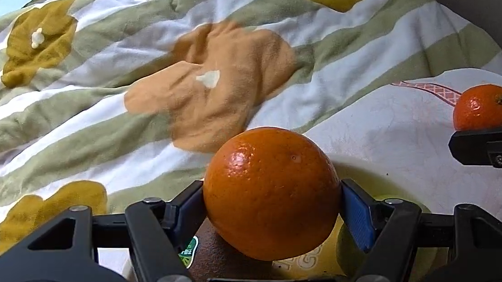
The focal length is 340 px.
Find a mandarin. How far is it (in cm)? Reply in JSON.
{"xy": [272, 193], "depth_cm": 12.0}
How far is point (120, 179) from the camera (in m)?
0.445
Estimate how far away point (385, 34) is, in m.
0.527
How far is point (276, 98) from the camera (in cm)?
51.7
